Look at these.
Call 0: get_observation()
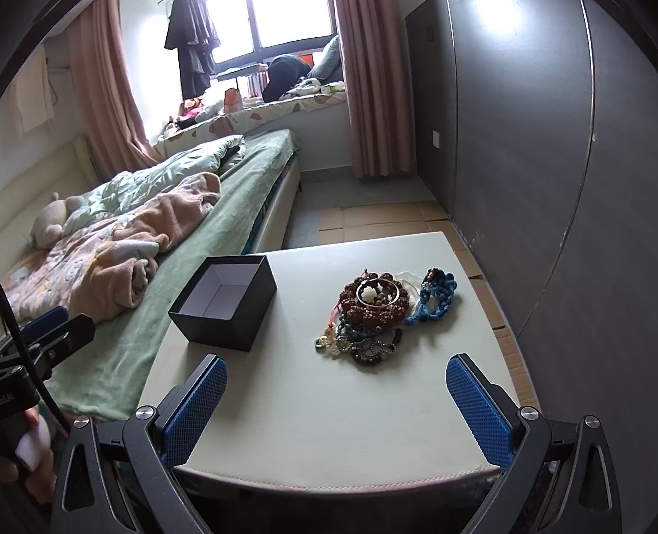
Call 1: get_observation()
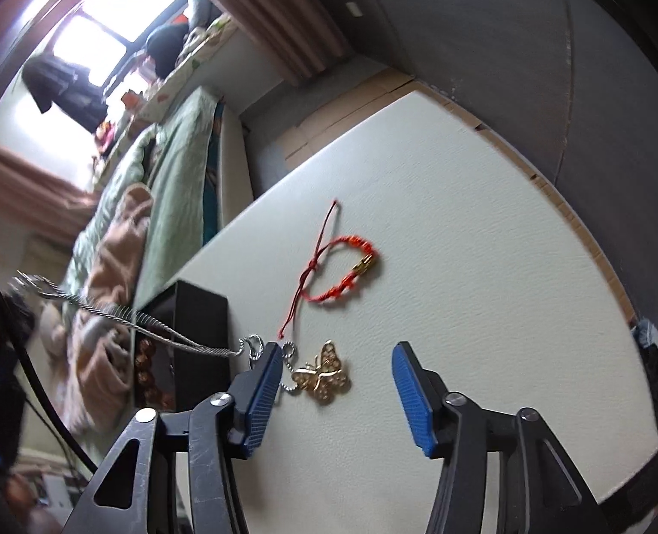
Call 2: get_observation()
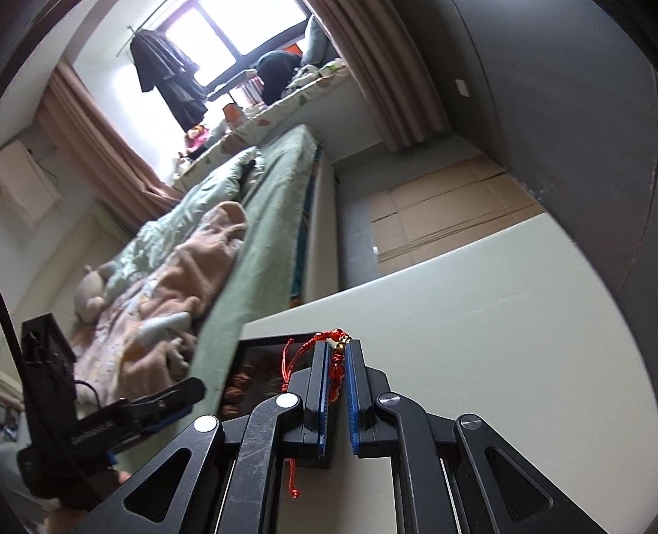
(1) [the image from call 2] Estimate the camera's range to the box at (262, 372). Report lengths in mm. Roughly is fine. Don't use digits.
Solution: Two hundred fifty-one millimetres.
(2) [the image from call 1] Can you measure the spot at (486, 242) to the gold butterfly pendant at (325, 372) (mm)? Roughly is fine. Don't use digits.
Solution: One hundred thirty-two millimetres.
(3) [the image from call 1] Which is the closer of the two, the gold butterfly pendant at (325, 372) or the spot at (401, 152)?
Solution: The gold butterfly pendant at (325, 372).
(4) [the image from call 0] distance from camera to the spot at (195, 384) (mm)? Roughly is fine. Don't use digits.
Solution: Seventy-nine millimetres.
